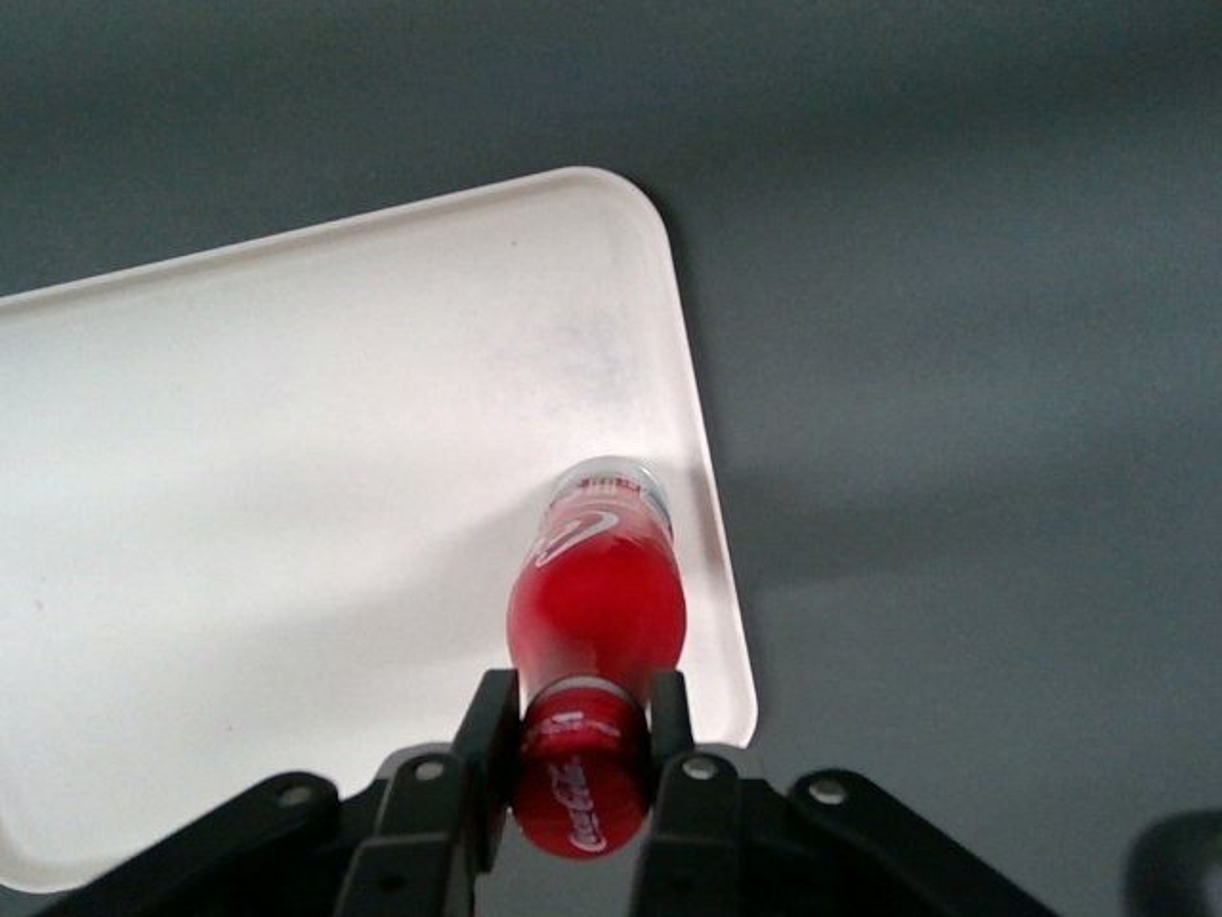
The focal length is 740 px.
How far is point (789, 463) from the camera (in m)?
0.310
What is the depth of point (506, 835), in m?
0.350
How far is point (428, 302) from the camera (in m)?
0.295
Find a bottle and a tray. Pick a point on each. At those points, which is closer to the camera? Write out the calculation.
Bottle: pixel (596, 600), depth ≈ 18.2 cm
Tray: pixel (287, 449), depth ≈ 30.8 cm
Depths: 18.2 < 30.8
Closer to the camera: bottle
